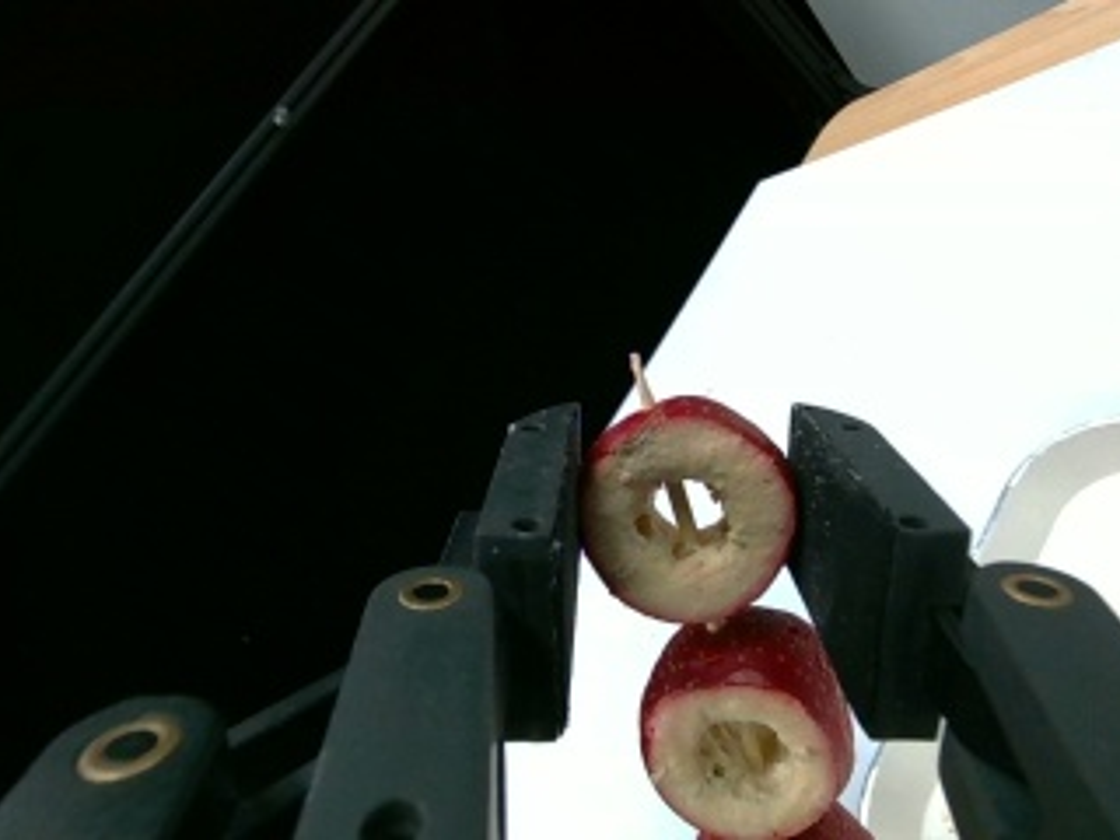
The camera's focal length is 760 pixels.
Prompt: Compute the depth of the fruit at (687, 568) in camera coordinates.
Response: It's 3 in away.

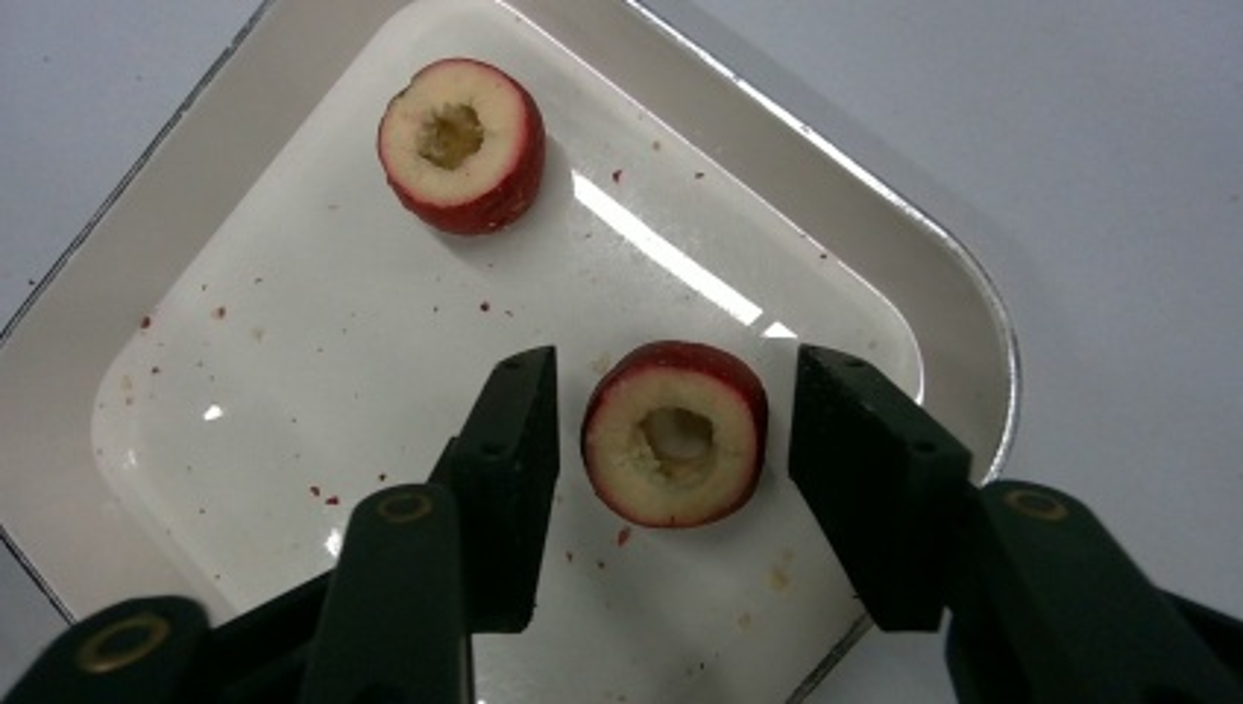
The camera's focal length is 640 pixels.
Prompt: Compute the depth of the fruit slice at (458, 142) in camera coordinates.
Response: It's 4 in away.

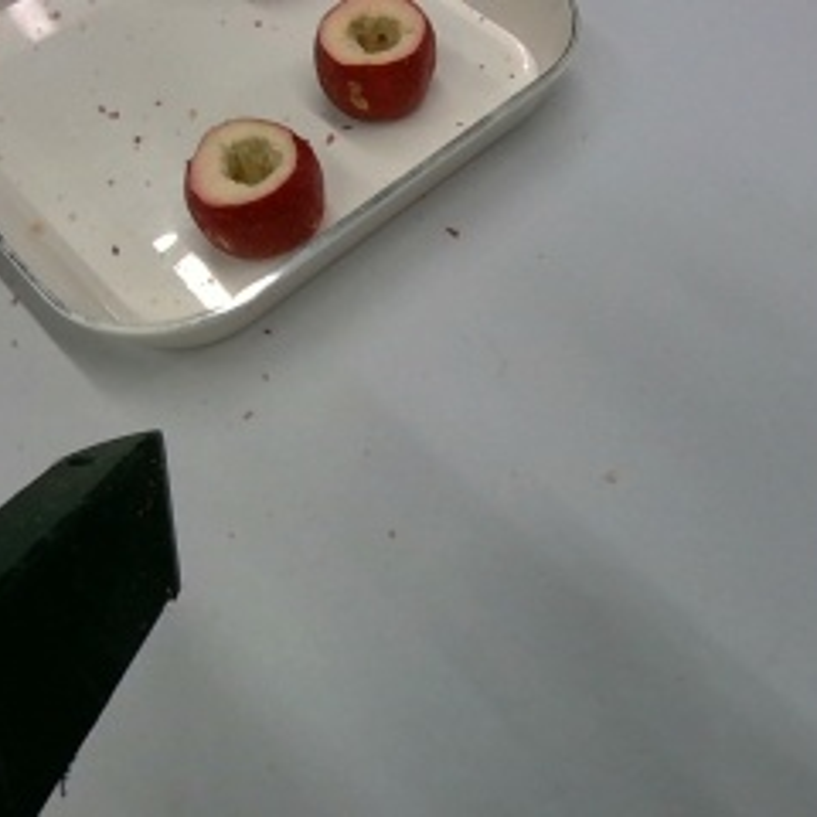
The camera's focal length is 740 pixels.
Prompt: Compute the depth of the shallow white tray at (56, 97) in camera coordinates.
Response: It's 8 in away.

